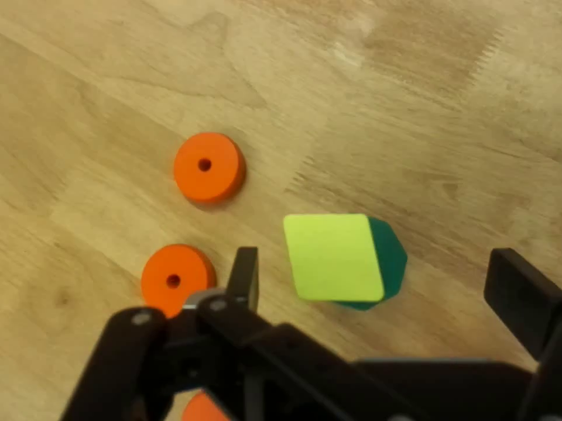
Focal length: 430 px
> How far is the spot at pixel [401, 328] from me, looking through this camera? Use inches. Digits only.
7.8
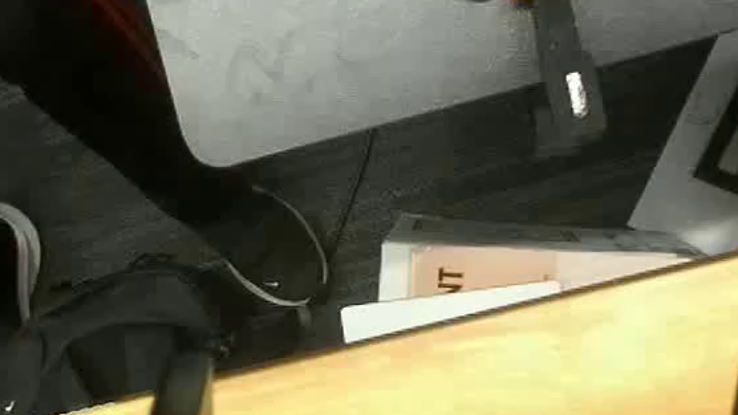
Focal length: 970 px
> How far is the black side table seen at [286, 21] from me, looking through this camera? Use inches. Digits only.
21.0
